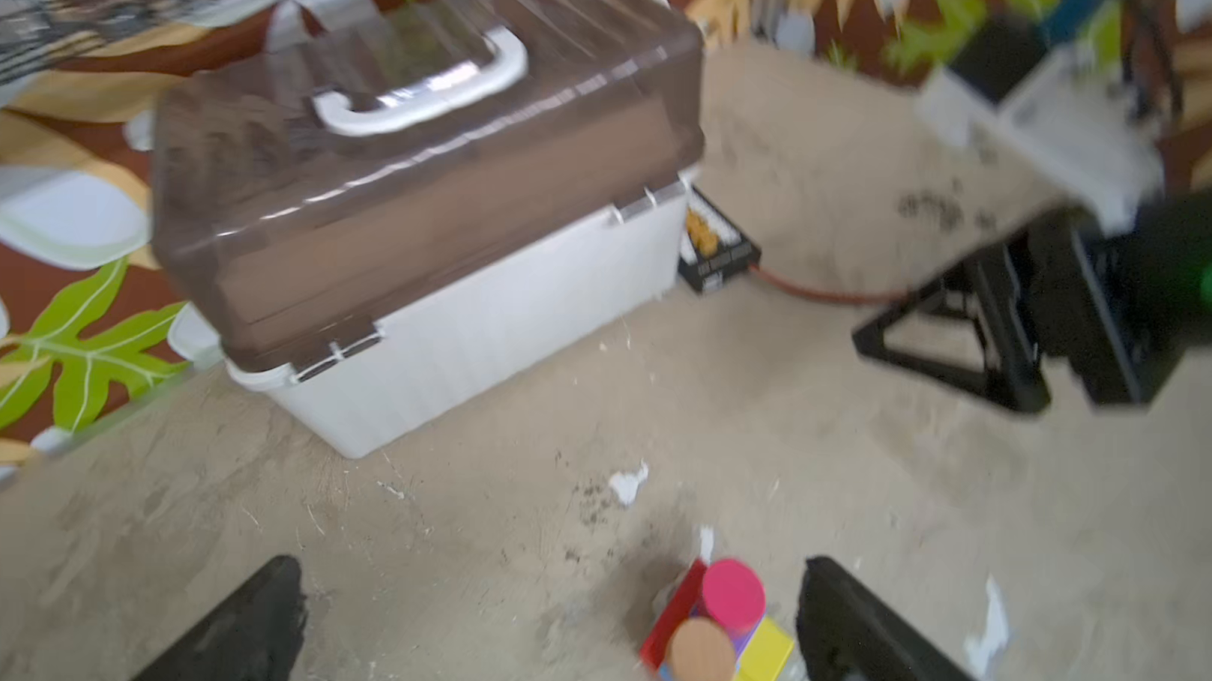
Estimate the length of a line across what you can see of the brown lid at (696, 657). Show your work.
Real size ≈ 3.2 cm
Edges: (666, 657), (735, 657)
Apparent size = 735 − 666 = 69 px
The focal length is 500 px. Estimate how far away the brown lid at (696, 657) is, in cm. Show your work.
Depth = focal length × real size ÷ apparent size = 500 × 3.2 ÷ 69 = 23.2 cm
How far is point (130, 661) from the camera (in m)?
0.33
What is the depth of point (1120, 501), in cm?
32.0
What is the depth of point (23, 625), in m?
0.35
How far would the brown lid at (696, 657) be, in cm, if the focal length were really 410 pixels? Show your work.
Depth = focal length × real size ÷ apparent size = 410 × 3.2 ÷ 69 = 19.0 cm
